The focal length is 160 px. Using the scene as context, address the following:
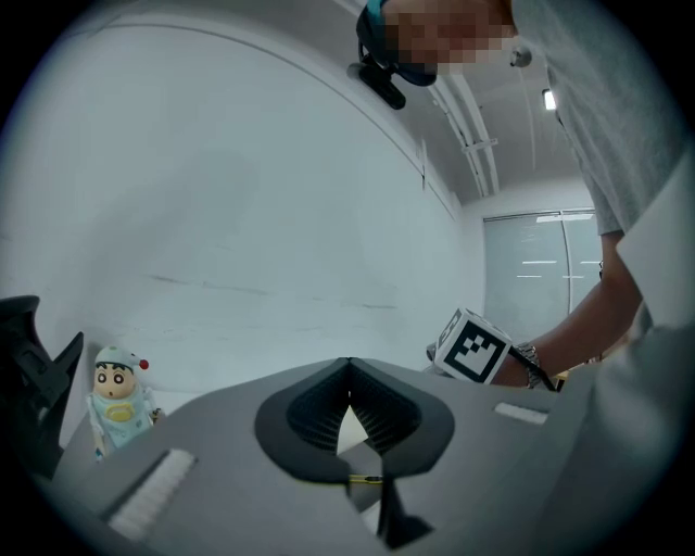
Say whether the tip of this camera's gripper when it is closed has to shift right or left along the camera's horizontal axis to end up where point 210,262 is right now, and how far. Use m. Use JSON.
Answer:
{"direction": "left", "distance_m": 0.372}

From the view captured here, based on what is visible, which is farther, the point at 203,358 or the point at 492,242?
the point at 492,242

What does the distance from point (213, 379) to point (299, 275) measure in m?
0.427

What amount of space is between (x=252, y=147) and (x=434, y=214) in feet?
4.470

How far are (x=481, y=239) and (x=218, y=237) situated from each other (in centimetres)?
257.4

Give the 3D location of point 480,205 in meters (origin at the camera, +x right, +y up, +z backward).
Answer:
(1.850, 0.989, -1.809)

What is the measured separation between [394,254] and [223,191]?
80.6 centimetres

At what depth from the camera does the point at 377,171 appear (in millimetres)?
761

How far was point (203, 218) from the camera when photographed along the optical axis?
33.7cm

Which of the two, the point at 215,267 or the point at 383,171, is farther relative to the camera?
the point at 383,171

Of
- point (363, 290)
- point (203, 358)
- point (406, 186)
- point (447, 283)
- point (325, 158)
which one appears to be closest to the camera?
point (203, 358)

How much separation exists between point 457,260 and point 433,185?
993 mm

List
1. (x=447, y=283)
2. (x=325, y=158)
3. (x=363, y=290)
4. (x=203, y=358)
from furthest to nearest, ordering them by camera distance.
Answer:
(x=447, y=283), (x=363, y=290), (x=325, y=158), (x=203, y=358)

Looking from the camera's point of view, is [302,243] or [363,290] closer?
[302,243]

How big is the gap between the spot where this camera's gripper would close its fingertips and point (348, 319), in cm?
58.8

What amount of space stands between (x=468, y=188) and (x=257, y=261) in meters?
2.808

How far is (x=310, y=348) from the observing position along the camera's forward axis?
571mm

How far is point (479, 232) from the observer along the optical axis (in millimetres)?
1810

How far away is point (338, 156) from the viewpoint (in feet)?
1.970

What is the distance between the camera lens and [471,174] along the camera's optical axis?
1895 mm

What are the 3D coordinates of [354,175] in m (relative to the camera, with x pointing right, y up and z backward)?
(0.031, 0.453, -0.663)

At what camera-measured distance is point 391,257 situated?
2.828 ft

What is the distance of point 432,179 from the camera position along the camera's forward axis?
1246mm

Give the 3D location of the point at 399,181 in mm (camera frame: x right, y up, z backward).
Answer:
(313, 578, -893)

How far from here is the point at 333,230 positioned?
0.614 meters

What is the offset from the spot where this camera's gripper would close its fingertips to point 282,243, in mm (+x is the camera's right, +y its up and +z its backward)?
(-212, 157, -381)

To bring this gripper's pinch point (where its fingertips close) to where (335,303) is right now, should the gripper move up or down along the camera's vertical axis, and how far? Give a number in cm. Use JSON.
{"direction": "down", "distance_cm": 5.3}
